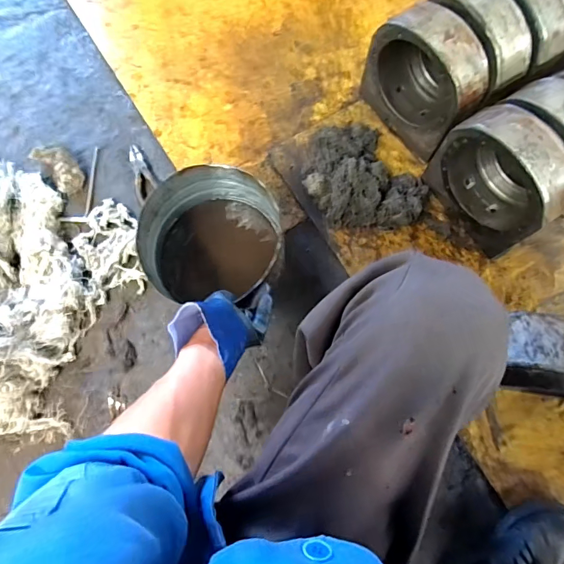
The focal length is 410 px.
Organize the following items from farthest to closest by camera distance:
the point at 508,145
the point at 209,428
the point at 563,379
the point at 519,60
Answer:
the point at 519,60
the point at 508,145
the point at 563,379
the point at 209,428

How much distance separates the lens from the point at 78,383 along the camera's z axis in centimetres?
80.4

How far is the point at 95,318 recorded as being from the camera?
0.836 meters

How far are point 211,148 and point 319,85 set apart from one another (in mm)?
301

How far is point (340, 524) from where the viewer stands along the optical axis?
33.7 centimetres

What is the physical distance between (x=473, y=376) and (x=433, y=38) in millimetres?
635

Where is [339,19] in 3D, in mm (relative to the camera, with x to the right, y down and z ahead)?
(145, -657, 1011)

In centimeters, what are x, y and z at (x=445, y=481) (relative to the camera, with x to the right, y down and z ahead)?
(30.2, 36.6, 75.4)

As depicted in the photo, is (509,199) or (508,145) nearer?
(508,145)

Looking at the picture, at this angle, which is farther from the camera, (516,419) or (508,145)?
(516,419)

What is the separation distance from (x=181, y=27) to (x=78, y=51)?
0.254 metres

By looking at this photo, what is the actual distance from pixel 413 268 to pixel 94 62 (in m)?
1.000

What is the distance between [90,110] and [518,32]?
90.1cm

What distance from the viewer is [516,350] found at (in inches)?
23.23

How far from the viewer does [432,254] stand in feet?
2.818

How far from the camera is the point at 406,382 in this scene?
296 millimetres

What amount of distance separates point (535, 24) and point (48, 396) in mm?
1139

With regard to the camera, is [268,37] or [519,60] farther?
[268,37]

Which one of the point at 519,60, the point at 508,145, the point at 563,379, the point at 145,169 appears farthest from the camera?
the point at 145,169

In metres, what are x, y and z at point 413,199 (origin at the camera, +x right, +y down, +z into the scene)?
(0.269, -0.168, 0.826)

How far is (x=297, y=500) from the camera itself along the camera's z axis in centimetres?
32.8

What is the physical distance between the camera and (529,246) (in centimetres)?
86.8

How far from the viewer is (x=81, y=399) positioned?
2.612ft
